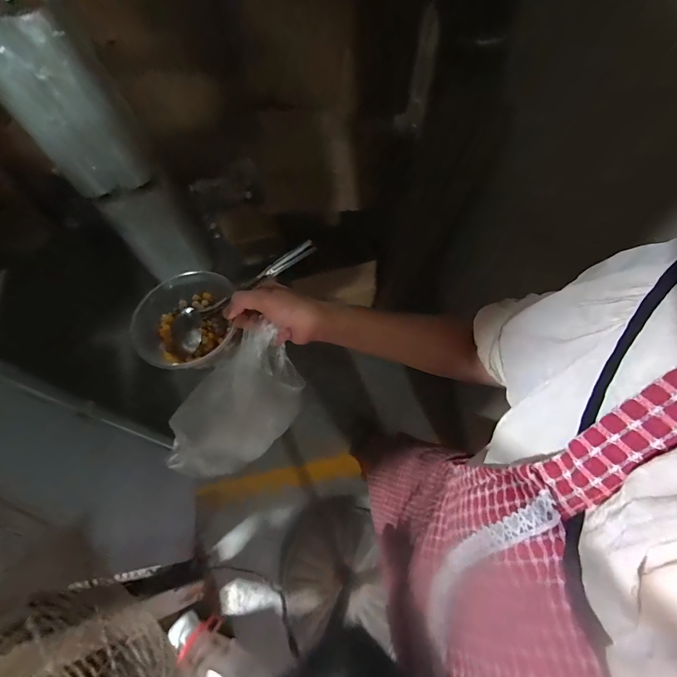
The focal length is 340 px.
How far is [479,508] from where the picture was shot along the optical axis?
0.242m

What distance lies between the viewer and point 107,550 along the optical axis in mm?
889

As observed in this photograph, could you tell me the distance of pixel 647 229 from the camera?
1.569ft

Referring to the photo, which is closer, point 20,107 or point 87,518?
point 87,518

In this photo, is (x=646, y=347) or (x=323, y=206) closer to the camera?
(x=646, y=347)

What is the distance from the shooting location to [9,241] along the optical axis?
6.299ft

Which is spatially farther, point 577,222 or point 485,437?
point 485,437

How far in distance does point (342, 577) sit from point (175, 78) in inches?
68.25

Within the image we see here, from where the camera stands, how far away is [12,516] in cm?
71.7

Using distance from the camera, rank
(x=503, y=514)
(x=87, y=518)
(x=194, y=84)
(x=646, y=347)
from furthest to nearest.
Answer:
(x=194, y=84) → (x=87, y=518) → (x=503, y=514) → (x=646, y=347)

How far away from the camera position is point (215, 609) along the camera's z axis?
3.589ft

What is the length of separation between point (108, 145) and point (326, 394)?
1221 mm

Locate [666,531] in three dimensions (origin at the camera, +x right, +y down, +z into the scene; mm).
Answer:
(128, 75, 133)

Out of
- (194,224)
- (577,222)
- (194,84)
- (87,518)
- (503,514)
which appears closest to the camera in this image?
(503,514)

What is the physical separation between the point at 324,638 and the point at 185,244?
64.57 inches

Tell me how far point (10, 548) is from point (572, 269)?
121.5cm

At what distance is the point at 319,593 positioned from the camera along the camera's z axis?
1.070 meters

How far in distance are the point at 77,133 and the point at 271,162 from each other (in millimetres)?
666

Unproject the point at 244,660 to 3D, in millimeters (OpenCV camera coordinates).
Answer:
(-272, 930, 992)

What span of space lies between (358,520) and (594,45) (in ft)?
4.040

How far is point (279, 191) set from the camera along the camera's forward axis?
1486 millimetres

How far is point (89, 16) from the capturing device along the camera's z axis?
3.387 ft

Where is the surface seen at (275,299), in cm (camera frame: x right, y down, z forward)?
(-7.5, -4.6, 41.0)
